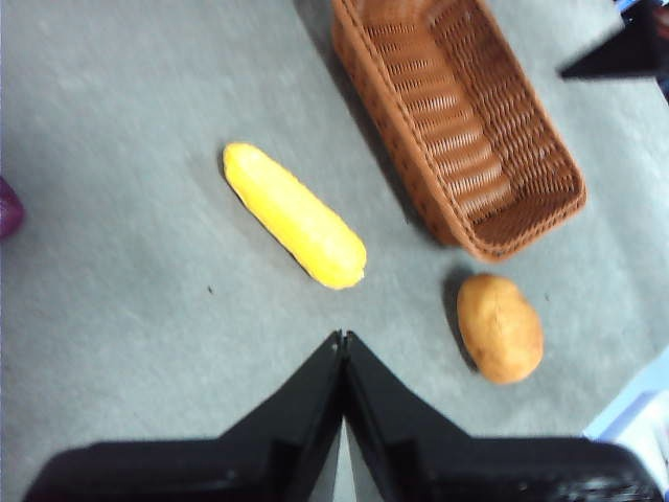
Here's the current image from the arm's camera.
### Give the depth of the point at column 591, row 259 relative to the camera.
0.556 meters

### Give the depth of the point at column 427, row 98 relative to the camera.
0.498 meters

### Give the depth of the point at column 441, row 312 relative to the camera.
0.421 meters

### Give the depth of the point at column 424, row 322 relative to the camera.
0.408 meters

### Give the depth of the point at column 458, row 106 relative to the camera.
0.520 meters

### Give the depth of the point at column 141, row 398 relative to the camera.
0.285 meters

